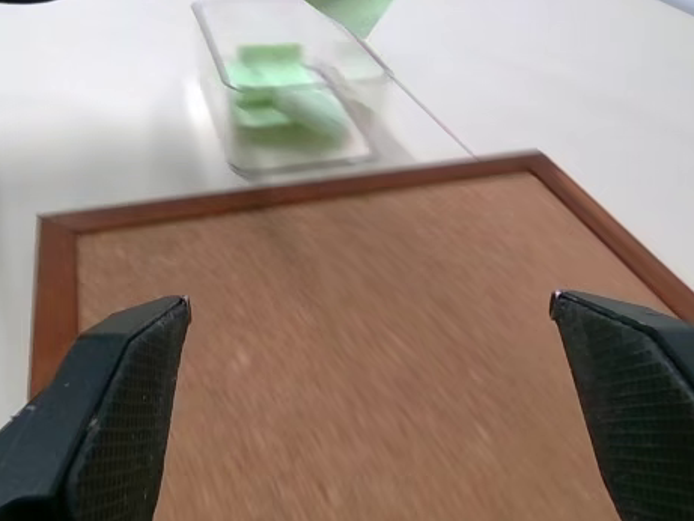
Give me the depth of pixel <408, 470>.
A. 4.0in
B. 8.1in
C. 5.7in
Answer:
B. 8.1in
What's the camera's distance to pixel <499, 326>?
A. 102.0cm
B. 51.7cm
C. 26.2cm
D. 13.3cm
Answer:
C. 26.2cm
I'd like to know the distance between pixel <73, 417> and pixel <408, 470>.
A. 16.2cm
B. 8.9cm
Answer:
A. 16.2cm
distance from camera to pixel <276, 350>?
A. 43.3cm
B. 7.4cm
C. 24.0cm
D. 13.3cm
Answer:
C. 24.0cm
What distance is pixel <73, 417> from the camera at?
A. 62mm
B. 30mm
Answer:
A. 62mm
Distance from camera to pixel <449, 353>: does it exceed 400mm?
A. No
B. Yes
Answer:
A. No
